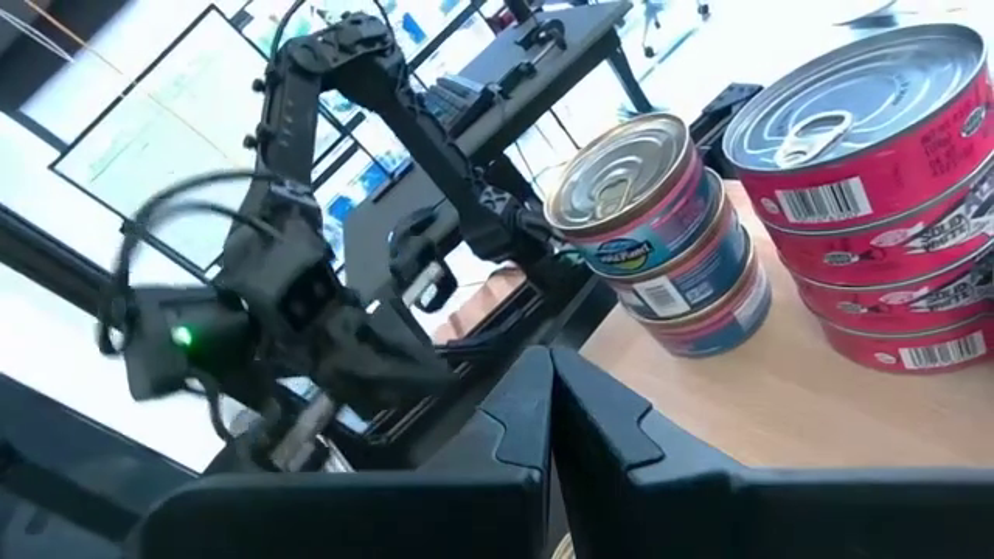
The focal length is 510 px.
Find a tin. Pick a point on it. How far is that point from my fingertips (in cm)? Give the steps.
Where the fingertips would meet: pixel (553, 366), depth ≈ 10.9 cm
Tin: pixel (702, 334), depth ≈ 30.6 cm
Ahead = object depth - fingertip depth = 30.6 - 10.9 = 19.7 cm
Right of the fingertips ≈ 11.0 cm
Down from the fingertips ≈ 1.5 cm
Straight-line distance = √(ahead² + right² + down²) = √(19.7² + 11.0² + 1.5²) = 22.6 cm
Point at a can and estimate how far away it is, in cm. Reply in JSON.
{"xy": [864, 134], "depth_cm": 19.7}
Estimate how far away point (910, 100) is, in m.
0.19
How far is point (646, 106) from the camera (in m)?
2.76
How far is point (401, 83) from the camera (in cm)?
53.1
